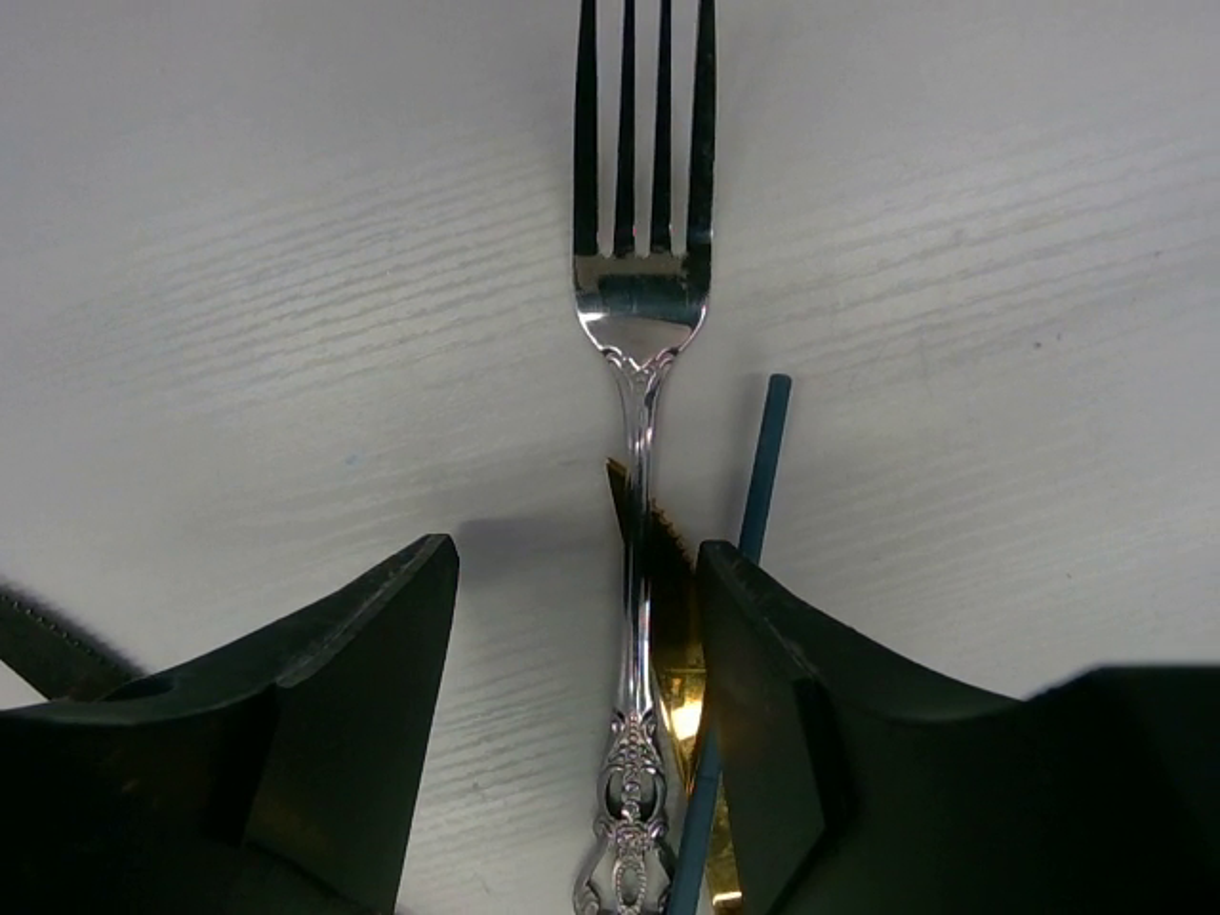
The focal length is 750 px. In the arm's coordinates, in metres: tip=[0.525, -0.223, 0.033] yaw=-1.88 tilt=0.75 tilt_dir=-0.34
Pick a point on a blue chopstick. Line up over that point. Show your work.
Blue chopstick: at (696, 830)
Spot straight below the gripper: (574, 550)
Offset right in the image: about 0.025 m
Offset up in the image: about -0.059 m
Image right, in the arm's axes = (cos(yaw), sin(yaw)) = (cos(-1.88), sin(-1.88)) = (-0.304, -0.953)
Image up, in the arm's axes = (-sin(yaw), cos(yaw)) = (0.953, -0.304)
Move = offset right * image right + offset up * image up = 0.025 * (-0.304, -0.953) + (-0.059) * (0.953, -0.304) = (-0.064, -0.006) m
New position = tip + move = (0.525, -0.223) + (-0.064, -0.006) = (0.461, -0.229) m
Distance to move = sqrt((-0.064)^2 + (-0.006)^2) = 0.064 m
Already lined up (within 0.02 m)? 0.064 >= 0.02, so no
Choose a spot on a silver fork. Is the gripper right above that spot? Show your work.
Silver fork: at (641, 304)
Spot straight below the gripper: (574, 550)
Offset right in the image: about 0.013 m
Offset up in the image: about 0.049 m
Image right, in the arm's axes = (cos(yaw), sin(yaw)) = (cos(-1.88), sin(-1.88)) = (-0.304, -0.953)
Image up, in the arm's axes = (-sin(yaw), cos(yaw)) = (0.953, -0.304)
Move = offset right * image right + offset up * image up = 0.013 * (-0.304, -0.953) + 0.049 * (0.953, -0.304) = (0.043, -0.027) m
New position = tip + move = (0.525, -0.223) + (0.043, -0.027) = (0.568, -0.250) m
Distance to move = sqrt(0.043^2 + (-0.027)^2) = 0.051 m
Lined up (within 0.02 m)? 0.051 >= 0.02, so no
